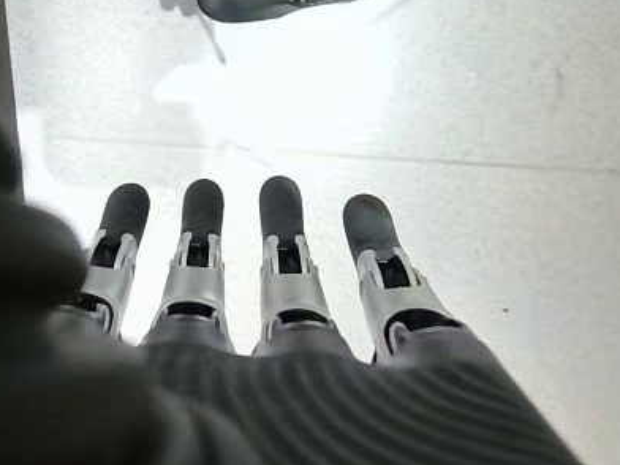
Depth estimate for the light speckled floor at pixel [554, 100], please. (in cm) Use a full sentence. The estimated depth of the light speckled floor at pixel [554, 100] from the camera is 61.0 cm.
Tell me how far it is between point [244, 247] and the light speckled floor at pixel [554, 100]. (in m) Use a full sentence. The Euclidean distance from point [244, 247] to the light speckled floor at pixel [554, 100] measures 0.402 m.
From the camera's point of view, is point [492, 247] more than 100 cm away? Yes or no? No.
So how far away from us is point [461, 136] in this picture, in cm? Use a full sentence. The camera is separated from point [461, 136] by 61.4 cm.
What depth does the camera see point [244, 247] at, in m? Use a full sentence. The camera sees point [244, 247] at a depth of 0.634 m.
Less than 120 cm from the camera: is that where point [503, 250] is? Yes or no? Yes.
